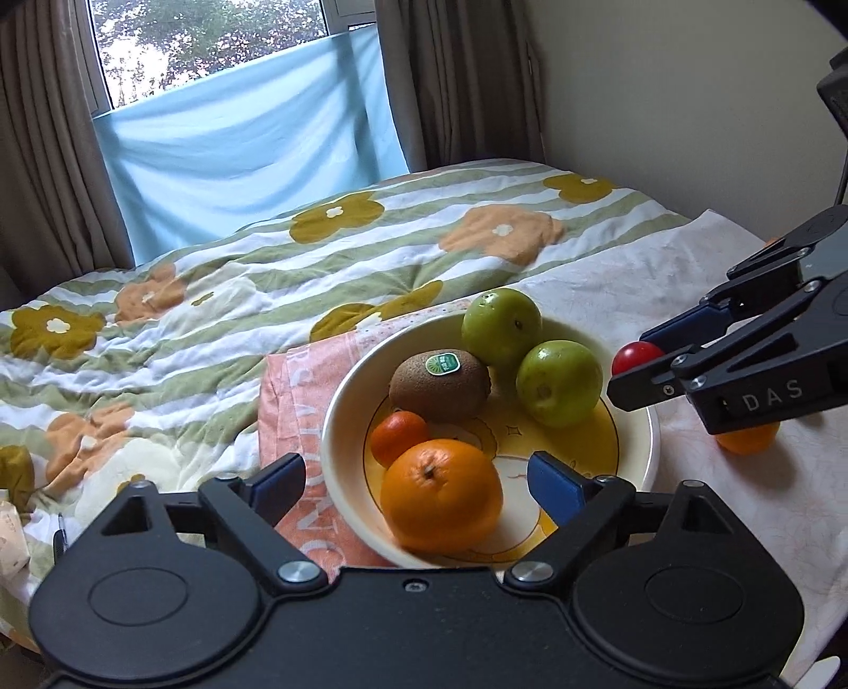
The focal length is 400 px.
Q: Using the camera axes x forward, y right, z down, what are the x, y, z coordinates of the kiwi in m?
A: (0.238, 0.014, 0.009)
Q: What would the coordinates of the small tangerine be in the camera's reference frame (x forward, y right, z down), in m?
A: (0.219, -0.010, 0.038)
